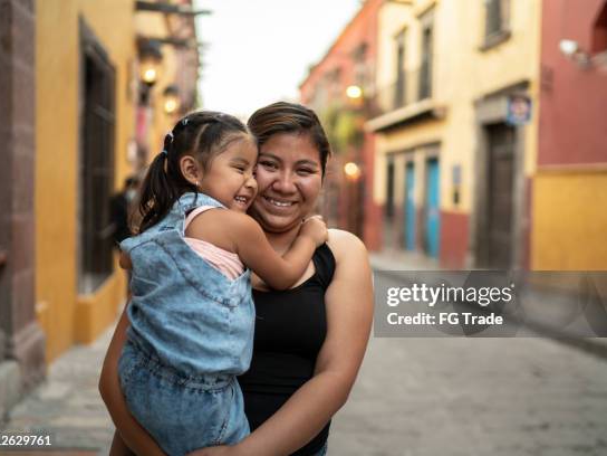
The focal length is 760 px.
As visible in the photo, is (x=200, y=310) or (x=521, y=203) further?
(x=521, y=203)

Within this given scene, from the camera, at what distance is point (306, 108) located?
76.5 inches

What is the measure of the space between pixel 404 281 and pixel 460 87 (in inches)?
442

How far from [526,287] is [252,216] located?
8.88 metres

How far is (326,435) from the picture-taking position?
190 cm

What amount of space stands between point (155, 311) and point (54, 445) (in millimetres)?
2812

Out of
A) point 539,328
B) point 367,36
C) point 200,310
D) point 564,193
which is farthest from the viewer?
point 367,36

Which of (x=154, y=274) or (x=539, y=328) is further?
(x=539, y=328)

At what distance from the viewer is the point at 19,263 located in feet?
16.1

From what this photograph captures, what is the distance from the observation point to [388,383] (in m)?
5.87

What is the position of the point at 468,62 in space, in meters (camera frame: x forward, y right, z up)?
(14.50, 3.13, 3.15)

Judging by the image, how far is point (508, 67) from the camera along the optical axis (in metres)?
12.3

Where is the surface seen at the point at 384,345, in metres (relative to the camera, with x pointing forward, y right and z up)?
(7.63, 0.81, -1.18)

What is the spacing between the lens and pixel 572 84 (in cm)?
997

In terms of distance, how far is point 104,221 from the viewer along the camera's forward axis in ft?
28.5

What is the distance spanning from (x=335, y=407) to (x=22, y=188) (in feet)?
12.3

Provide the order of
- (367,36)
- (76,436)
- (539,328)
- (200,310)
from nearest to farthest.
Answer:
(200,310) → (76,436) → (539,328) → (367,36)

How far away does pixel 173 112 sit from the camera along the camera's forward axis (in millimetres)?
14843

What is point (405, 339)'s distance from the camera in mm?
8082

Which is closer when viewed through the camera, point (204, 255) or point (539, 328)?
point (204, 255)

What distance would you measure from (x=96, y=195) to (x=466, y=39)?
8701mm

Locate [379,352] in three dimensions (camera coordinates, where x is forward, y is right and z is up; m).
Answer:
(7.25, 0.73, -1.18)

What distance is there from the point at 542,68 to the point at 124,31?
579cm
